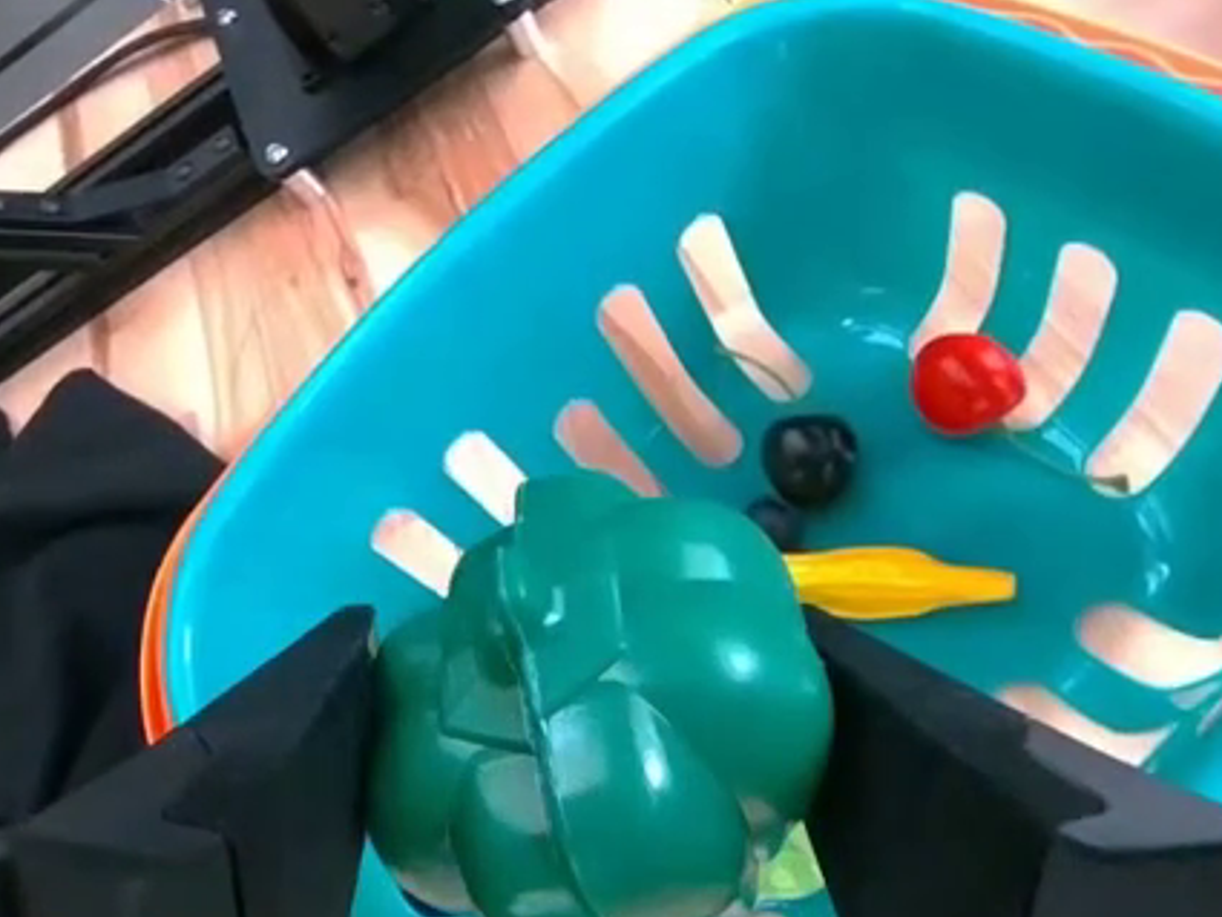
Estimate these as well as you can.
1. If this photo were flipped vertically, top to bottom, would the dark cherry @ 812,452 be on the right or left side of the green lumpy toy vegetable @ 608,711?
right
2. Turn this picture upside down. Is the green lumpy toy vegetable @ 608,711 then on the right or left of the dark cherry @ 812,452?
right
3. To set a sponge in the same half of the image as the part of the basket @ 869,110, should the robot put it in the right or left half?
right
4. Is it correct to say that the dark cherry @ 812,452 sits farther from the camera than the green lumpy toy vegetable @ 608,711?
yes
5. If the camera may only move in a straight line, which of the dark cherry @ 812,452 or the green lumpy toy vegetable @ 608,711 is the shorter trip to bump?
the green lumpy toy vegetable
